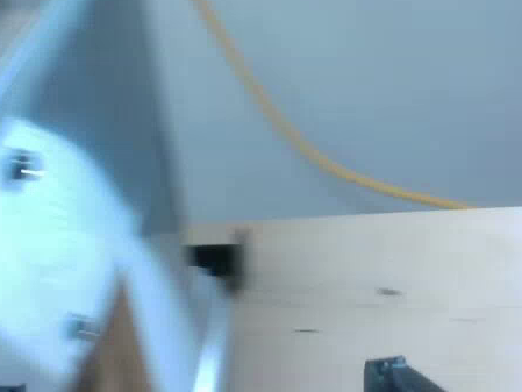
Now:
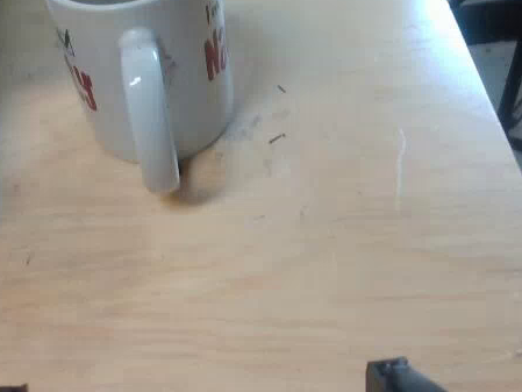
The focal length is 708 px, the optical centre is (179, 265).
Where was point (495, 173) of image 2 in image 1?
out of view
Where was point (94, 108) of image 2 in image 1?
out of view
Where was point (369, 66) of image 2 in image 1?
out of view
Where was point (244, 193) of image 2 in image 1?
out of view
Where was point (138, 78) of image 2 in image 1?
out of view
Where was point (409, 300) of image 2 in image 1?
out of view
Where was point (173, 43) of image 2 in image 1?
out of view
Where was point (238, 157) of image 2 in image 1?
out of view
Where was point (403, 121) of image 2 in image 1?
out of view
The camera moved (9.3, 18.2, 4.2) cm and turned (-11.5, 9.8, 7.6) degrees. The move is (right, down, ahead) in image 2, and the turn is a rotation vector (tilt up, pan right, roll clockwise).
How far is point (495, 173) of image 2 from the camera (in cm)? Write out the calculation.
Same point in image 1: out of view, so can't triangulate
Depth by eye ≈ 33.2 cm
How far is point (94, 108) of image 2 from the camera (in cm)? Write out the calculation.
Same point in image 1: out of view, so can't triangulate
Depth by eye ≈ 34.9 cm
